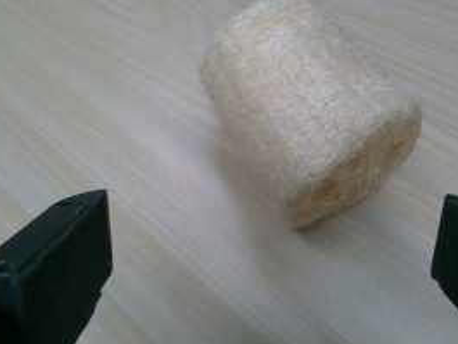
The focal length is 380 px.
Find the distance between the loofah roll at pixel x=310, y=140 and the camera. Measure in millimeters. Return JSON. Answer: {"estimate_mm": 116}
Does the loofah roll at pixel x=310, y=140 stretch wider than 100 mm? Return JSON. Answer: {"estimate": false}
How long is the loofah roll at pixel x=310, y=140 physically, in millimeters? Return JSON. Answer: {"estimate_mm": 88}
